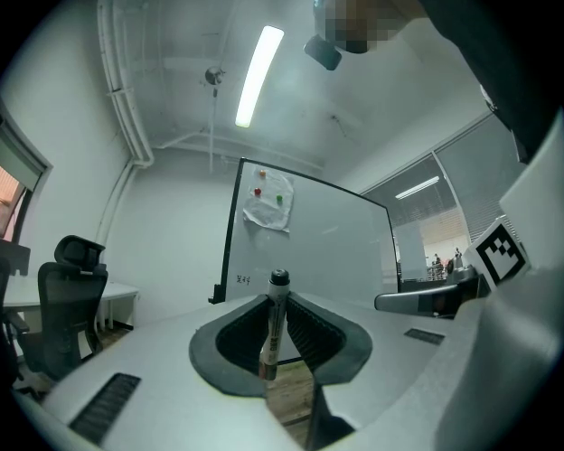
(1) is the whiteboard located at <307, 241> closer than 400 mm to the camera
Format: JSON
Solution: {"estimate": false}
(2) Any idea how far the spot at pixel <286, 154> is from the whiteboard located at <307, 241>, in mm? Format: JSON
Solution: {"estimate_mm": 2626}
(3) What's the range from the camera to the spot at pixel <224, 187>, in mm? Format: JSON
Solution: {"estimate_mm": 2383}
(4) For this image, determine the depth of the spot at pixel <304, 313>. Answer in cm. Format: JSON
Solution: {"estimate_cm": 7.9}
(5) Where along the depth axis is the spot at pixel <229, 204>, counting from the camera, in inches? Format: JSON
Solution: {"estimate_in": 91.6}
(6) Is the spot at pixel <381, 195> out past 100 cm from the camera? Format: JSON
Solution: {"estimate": true}
